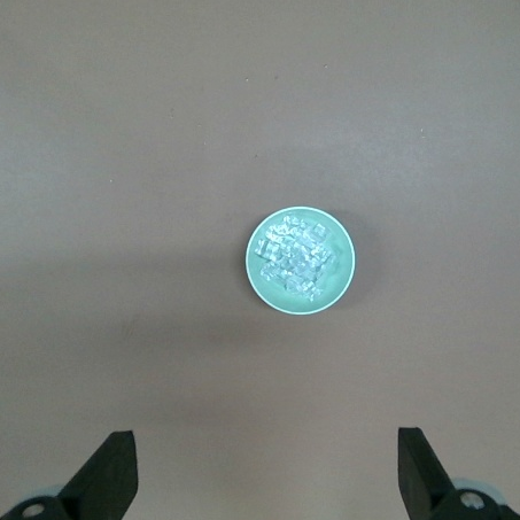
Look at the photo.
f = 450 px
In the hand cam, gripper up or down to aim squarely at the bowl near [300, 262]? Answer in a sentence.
The answer is up.
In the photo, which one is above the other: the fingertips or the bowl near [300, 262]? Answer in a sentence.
In the photo, the bowl near [300, 262] is above the fingertips.
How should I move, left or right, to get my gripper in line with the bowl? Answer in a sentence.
I'd say right.
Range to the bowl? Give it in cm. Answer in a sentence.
I'd say 57.4 centimetres.
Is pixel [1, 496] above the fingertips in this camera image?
No.
